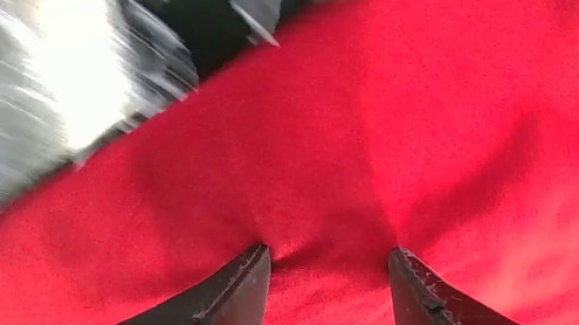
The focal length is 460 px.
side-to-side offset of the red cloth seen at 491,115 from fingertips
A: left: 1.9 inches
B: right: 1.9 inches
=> B
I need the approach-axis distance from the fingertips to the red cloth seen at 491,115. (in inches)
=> 1.0 inches.
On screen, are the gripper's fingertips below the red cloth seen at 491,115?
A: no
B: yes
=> B
